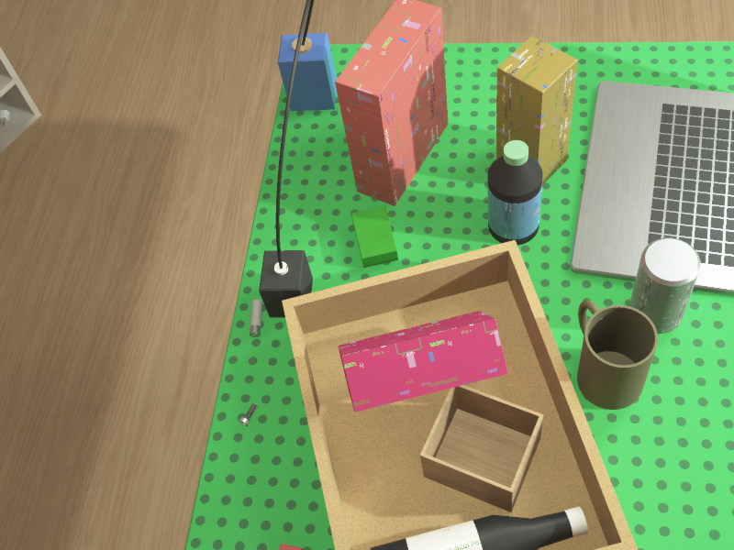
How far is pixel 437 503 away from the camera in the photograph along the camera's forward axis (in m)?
1.065

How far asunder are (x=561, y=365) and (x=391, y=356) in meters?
0.199

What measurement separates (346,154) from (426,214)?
16.3 centimetres

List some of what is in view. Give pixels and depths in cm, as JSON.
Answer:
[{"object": "box", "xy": [422, 359], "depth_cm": 103.2}, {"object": "laptop", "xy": [658, 181], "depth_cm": 125.6}, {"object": "can", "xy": [665, 281], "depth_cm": 105.1}, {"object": "bin", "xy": [482, 446], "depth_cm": 109.2}]

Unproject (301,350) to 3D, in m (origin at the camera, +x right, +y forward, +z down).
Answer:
(-0.078, 1.110, 0.090)

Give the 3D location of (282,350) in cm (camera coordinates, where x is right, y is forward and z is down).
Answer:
(-11.0, 119.9, 9.8)

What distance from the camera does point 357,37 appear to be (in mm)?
2689

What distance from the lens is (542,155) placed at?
1230 millimetres

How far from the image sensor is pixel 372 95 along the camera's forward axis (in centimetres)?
111.7

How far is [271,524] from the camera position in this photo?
3.535ft

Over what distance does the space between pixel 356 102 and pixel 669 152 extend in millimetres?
453

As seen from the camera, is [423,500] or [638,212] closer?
[423,500]

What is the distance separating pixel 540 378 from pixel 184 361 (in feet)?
4.032

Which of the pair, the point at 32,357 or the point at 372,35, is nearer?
the point at 372,35

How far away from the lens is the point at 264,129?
8.330 feet

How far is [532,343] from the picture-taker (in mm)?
1152

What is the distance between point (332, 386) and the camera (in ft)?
3.805

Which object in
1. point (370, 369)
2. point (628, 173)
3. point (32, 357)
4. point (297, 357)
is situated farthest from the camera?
point (32, 357)
